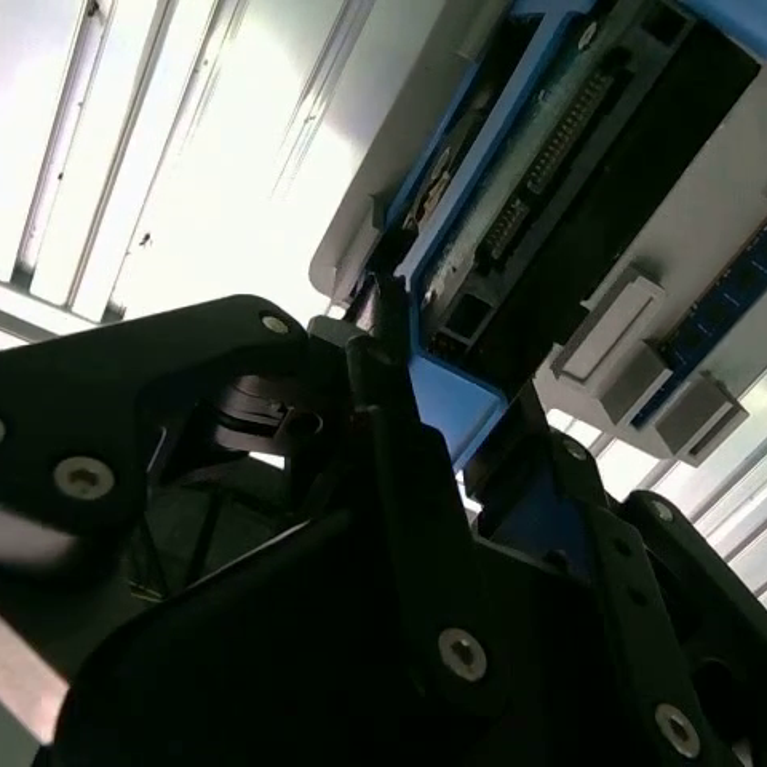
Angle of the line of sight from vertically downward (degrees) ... 30
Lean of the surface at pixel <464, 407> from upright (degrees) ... 83
